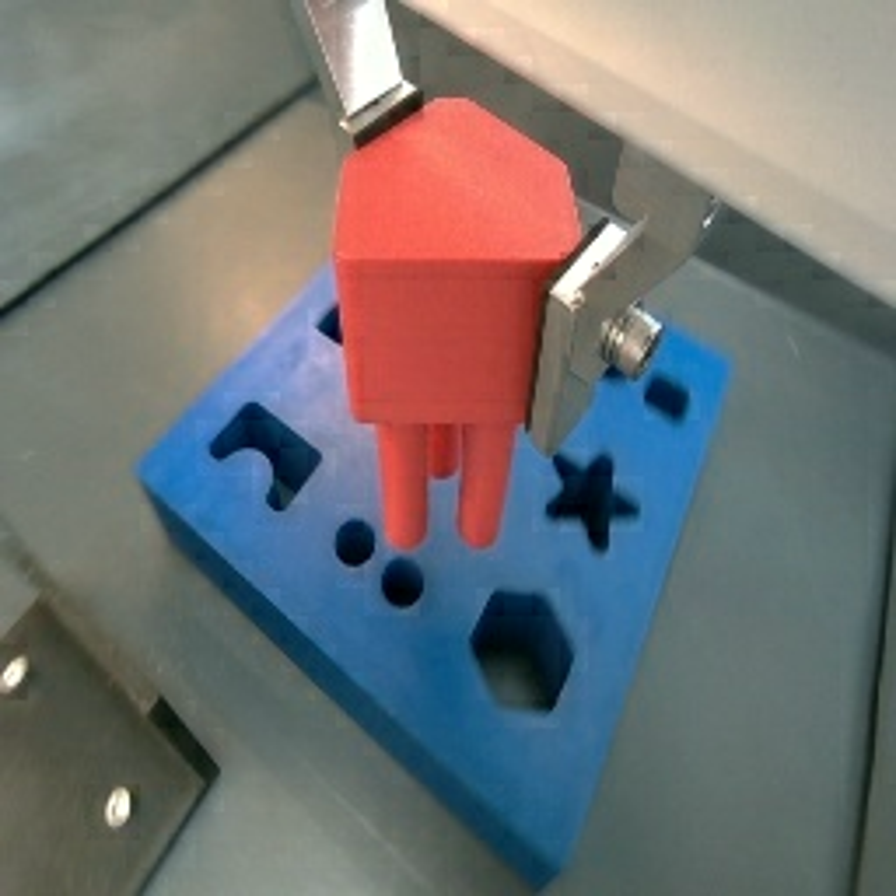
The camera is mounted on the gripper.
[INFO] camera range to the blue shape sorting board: 269 millimeters.
